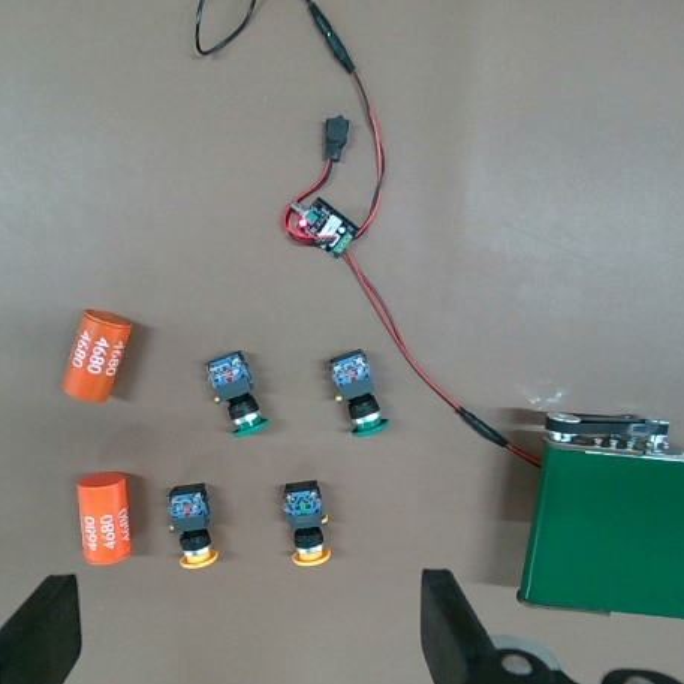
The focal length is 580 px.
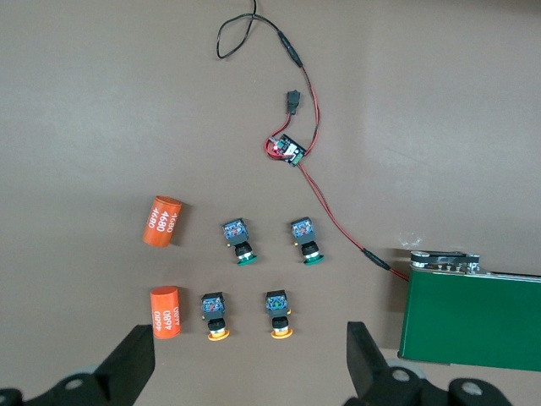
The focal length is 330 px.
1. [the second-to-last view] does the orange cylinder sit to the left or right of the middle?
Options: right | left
left
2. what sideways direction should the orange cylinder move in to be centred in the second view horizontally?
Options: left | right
right
